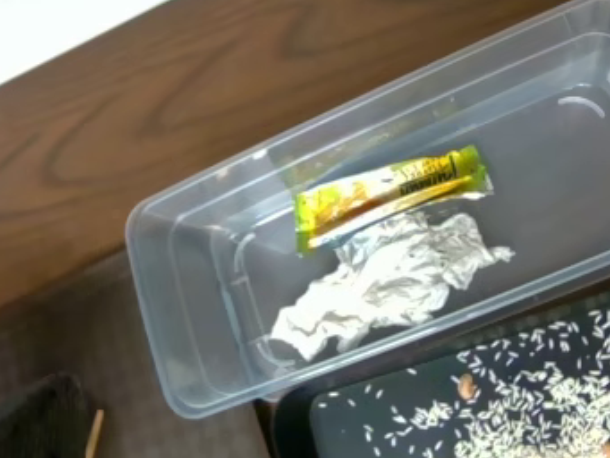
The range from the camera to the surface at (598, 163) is 0.358 m.
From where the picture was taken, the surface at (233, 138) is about 0.469 m away.
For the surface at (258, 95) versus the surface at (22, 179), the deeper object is the surface at (22, 179).
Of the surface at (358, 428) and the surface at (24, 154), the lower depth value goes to the surface at (358, 428).
